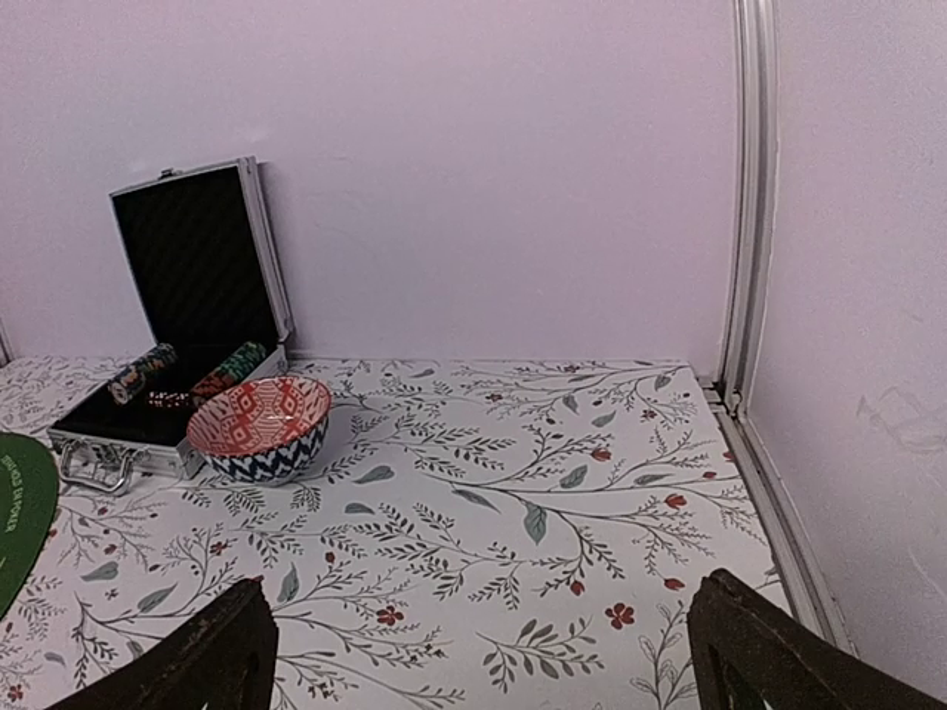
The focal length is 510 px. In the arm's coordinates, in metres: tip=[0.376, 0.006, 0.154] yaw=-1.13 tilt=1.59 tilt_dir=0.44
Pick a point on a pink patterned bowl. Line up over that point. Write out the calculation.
Pink patterned bowl: pixel (258, 432)
Spot straight below the gripper: below the picture
Offset right in the picture ~ -0.190 m
Offset up in the picture ~ 0.270 m
Picture right, in the arm's axes = (cos(yaw), sin(yaw)) = (cos(-1.13), sin(-1.13)) = (0.427, -0.904)
Picture up, in the arm's axes = (-sin(yaw), cos(yaw)) = (0.904, 0.427)
Move = offset right * picture right + offset up * picture up = -0.190 * (0.427, -0.904) + 0.270 * (0.904, 0.427) = (0.163, 0.287) m
Target = tip + move = (0.376, 0.006) + (0.163, 0.287) = (0.539, 0.293) m
Length of the move = sqrt(0.163**2 + 0.287**2) = 0.330 m
Lined up before moving (within 0.02 m)? 0.330 >= 0.02, so no
